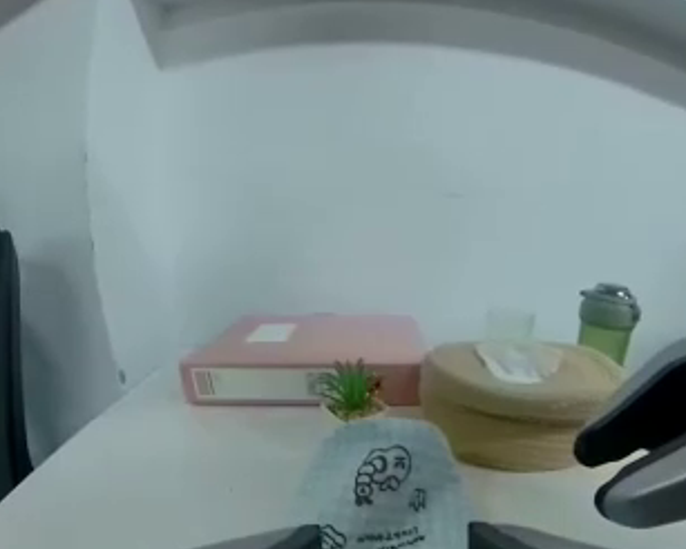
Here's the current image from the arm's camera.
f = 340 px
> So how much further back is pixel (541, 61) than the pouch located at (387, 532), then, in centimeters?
It's 39.9 centimetres deeper.
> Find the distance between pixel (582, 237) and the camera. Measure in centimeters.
It's 60.4 centimetres away.
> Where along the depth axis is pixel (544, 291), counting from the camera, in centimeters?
Its depth is about 62.7 centimetres.
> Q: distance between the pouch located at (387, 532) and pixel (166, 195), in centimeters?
Roughly 71.4 centimetres in a straight line.
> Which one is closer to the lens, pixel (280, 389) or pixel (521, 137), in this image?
Going with pixel (280, 389).
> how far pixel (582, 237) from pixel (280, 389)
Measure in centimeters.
Approximately 64.5 centimetres.
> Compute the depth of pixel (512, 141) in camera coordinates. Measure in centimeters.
It's 60.0 centimetres away.
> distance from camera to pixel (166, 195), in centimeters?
Pixel (166, 195) sits about 67.8 centimetres away.
